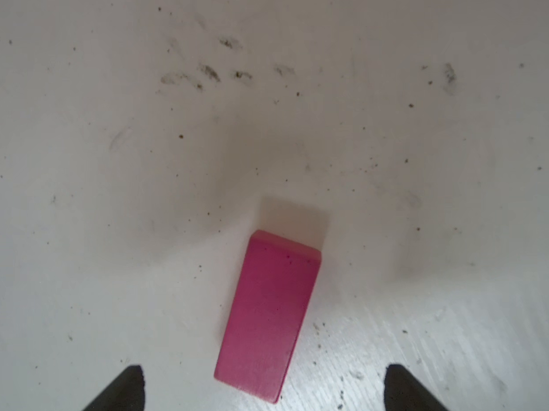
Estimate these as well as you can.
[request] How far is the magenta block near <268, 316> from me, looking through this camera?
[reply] 118 millimeters
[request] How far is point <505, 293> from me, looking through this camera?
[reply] 121 millimeters
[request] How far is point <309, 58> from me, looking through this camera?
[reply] 125 millimeters
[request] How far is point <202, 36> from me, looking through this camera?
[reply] 129 millimeters
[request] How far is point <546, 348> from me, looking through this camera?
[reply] 120 millimeters
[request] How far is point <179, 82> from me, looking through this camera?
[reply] 132 millimeters
